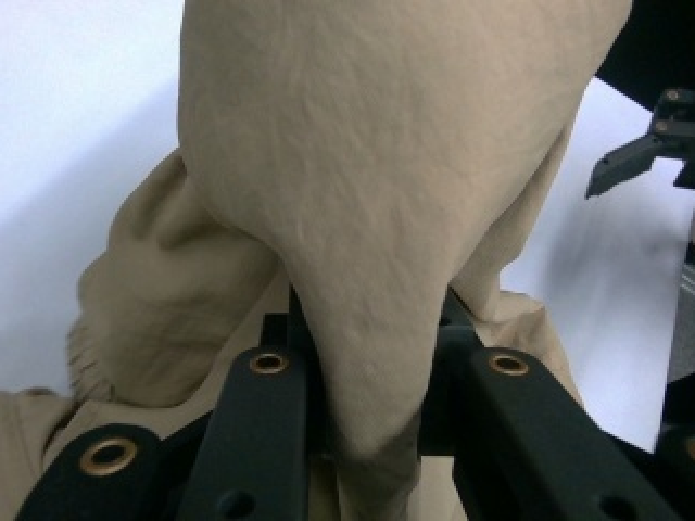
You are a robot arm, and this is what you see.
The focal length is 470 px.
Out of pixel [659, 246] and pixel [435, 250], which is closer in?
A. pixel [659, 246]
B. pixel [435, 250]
B
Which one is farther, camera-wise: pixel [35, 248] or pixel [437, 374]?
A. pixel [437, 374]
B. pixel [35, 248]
B
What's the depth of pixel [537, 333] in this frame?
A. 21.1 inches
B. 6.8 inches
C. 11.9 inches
C
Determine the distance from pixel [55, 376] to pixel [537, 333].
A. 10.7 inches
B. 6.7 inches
A
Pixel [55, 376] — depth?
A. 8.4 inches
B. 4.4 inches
A
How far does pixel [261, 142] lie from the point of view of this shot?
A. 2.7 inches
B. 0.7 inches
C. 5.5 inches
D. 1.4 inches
A
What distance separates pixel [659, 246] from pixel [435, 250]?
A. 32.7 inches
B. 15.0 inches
B
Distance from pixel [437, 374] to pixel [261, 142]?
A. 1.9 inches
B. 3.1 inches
A
